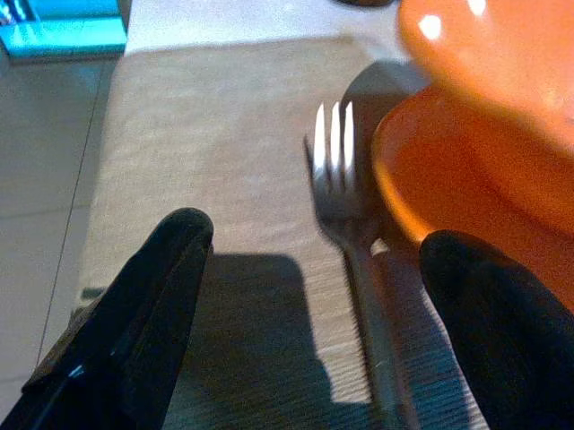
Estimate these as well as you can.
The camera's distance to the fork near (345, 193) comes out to 14 centimeters.
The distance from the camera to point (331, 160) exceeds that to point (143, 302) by 9 centimeters.
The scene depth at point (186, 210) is 10 centimeters.
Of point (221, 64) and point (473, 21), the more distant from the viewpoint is point (221, 64).
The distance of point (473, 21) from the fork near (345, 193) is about 8 centimeters.
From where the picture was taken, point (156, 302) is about 7 centimeters away.
